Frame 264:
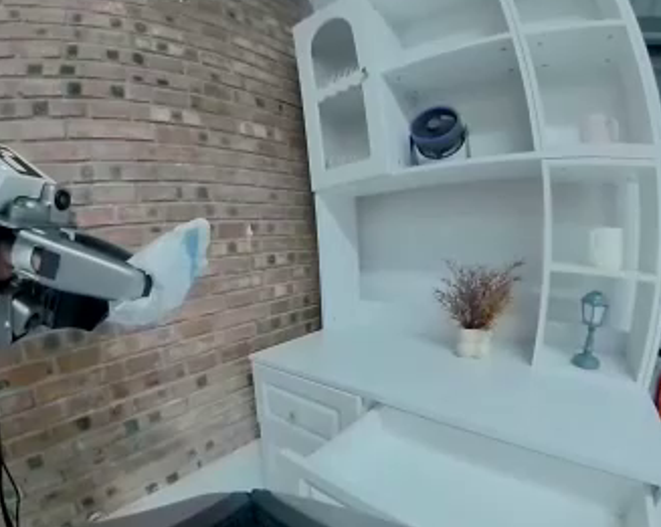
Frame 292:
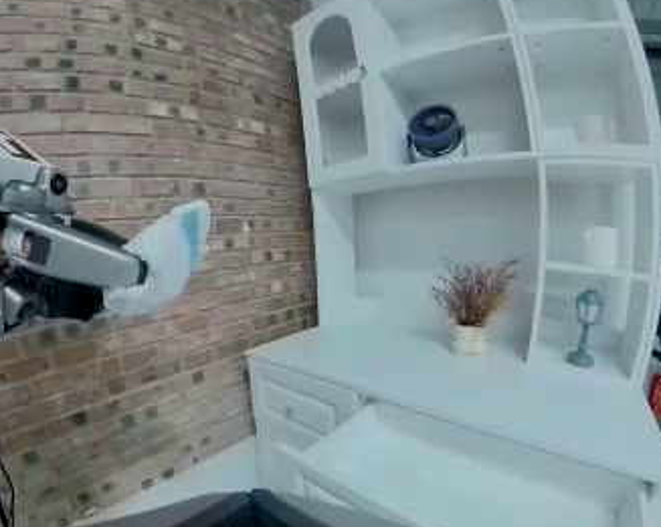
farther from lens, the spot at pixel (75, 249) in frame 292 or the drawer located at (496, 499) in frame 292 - the drawer located at (496, 499) in frame 292
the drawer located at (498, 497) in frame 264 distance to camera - 17.1 in
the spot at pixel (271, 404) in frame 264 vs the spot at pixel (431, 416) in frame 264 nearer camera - the spot at pixel (431, 416) in frame 264
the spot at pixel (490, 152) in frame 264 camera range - 38.7 in
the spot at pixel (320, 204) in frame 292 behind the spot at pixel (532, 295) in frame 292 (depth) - 7.6 in
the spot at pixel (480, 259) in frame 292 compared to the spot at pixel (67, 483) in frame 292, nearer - the spot at pixel (67, 483) in frame 292
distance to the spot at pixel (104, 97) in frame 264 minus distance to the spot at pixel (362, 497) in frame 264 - 13.0 in
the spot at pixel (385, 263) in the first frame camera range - 49.8 in
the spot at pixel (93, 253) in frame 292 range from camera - 6.1 in
